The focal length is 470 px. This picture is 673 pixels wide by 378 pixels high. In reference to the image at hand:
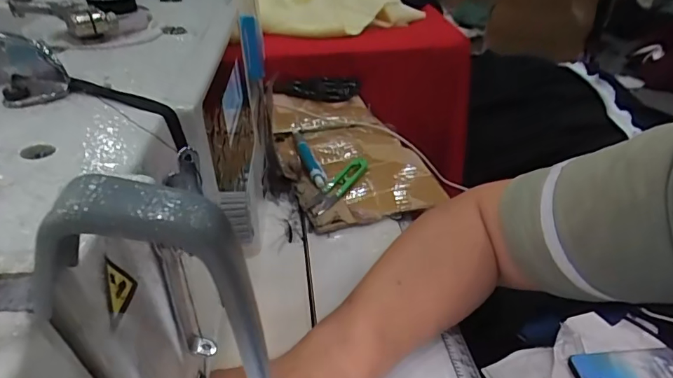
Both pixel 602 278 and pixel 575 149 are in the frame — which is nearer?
pixel 602 278

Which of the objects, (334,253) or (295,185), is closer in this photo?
(334,253)

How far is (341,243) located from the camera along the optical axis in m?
0.440

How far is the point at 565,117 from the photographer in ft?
3.534

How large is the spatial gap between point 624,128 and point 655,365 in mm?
542

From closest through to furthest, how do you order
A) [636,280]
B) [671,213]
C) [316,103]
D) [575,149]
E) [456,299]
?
[671,213] < [636,280] < [456,299] < [316,103] < [575,149]

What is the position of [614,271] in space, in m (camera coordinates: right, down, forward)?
(0.170, 0.050, 0.284)

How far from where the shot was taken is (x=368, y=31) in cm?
78.7

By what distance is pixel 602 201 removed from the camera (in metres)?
0.280

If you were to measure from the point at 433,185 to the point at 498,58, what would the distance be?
0.859m

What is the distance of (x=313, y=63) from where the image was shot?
0.677m

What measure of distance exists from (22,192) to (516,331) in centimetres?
76.4

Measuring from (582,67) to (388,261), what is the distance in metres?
0.987

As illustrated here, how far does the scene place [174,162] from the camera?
0.127 m

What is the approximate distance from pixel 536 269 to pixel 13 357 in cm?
34.2

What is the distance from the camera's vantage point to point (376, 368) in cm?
28.3

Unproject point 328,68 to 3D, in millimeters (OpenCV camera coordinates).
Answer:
(-12, -180, 695)

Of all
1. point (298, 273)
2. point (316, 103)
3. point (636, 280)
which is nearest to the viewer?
point (636, 280)

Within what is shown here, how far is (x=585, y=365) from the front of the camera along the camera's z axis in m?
0.643

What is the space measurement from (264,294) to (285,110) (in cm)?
28.8

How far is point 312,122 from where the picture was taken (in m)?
0.606

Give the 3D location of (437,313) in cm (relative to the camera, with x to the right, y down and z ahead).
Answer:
(6.9, 8.5, 31.9)

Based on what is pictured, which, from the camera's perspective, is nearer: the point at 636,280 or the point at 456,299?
the point at 636,280
